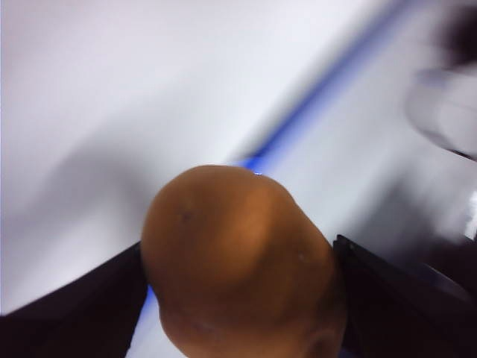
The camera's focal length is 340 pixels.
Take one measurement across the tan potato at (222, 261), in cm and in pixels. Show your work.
True size ~ 6.2 cm
Edge pixels: (143, 261), (335, 261)
Size in pixels = 335 - 143 = 192 px
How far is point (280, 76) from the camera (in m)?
0.264
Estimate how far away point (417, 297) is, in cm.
8.6
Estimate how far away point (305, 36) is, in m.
0.270
